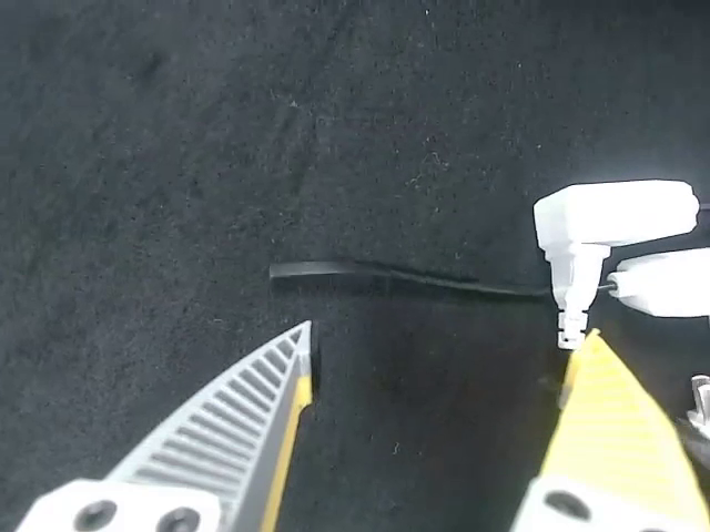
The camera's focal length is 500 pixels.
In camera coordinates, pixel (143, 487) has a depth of 7 cm.
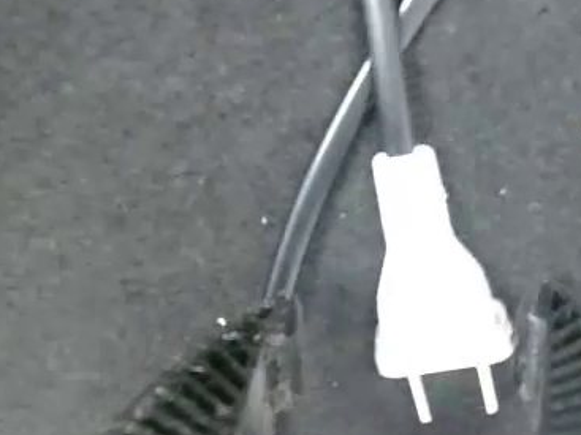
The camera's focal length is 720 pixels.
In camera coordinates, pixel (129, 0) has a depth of 11 cm.
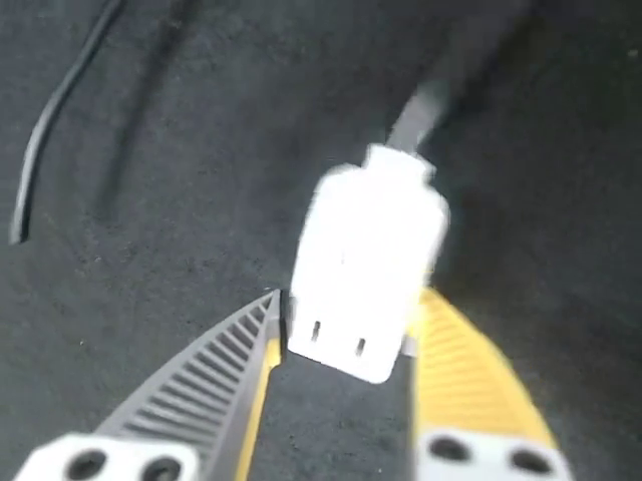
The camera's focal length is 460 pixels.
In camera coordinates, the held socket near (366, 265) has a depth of 10 cm.
